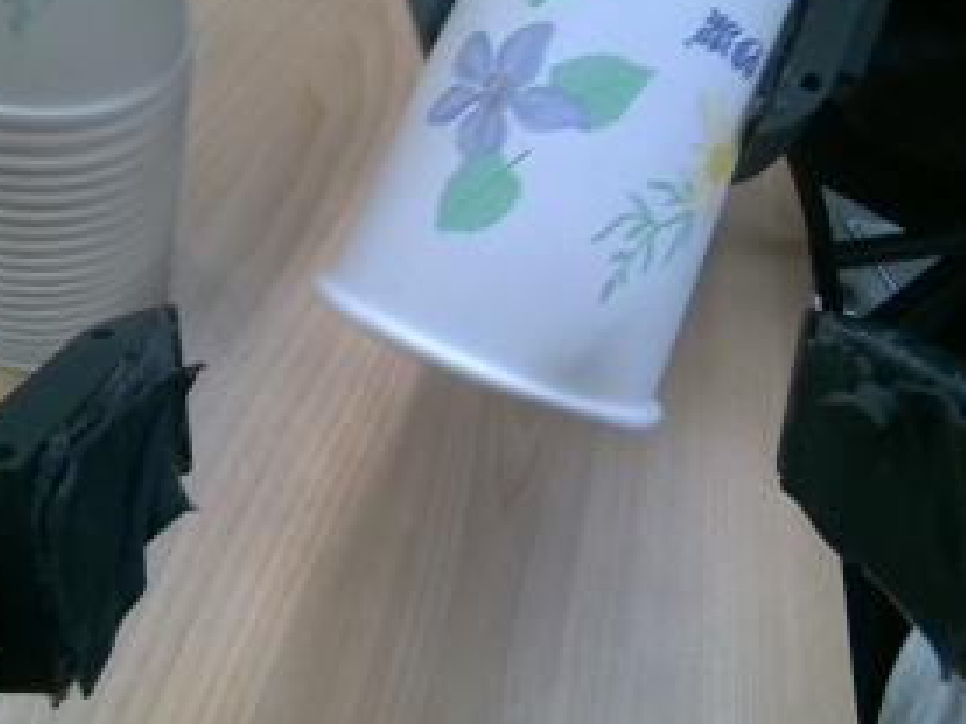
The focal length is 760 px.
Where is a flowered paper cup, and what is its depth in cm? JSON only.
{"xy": [568, 183], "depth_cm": 11.4}
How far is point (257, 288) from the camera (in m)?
0.262
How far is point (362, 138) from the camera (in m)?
0.324
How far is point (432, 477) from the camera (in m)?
0.240
